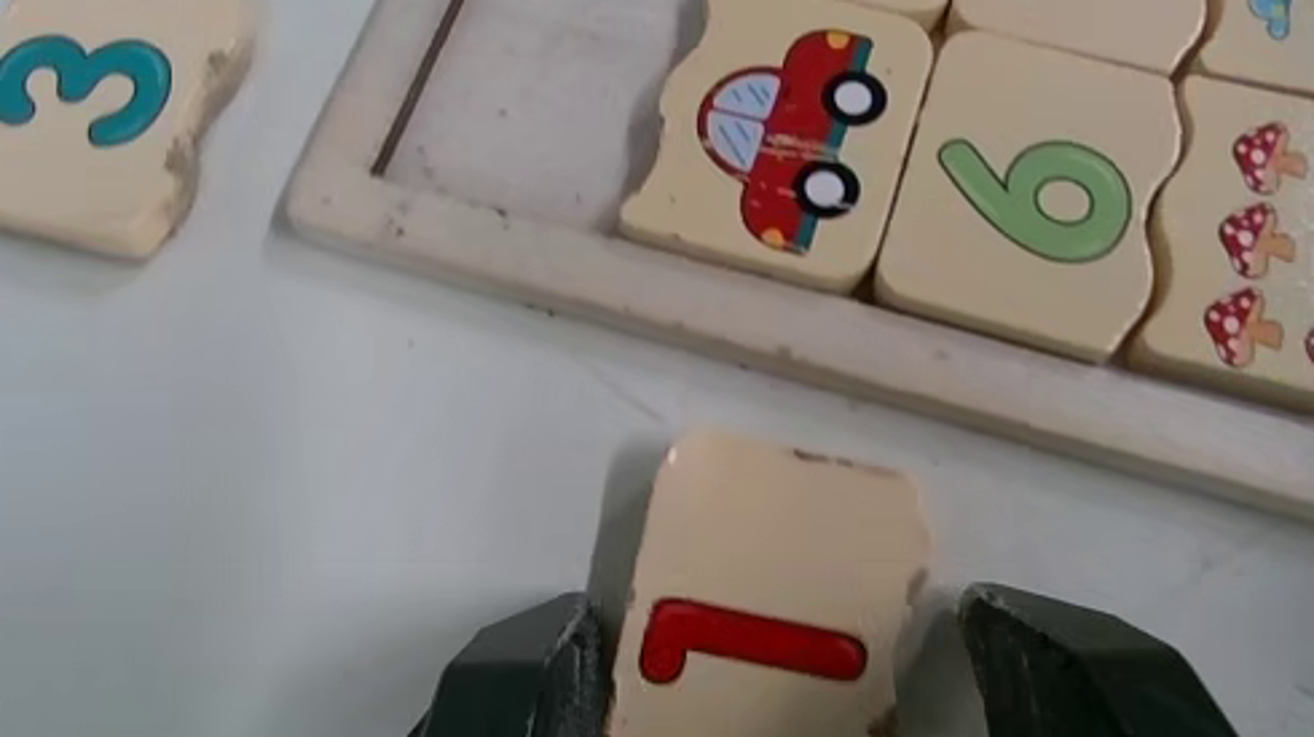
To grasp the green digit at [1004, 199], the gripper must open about 0.7 inches.
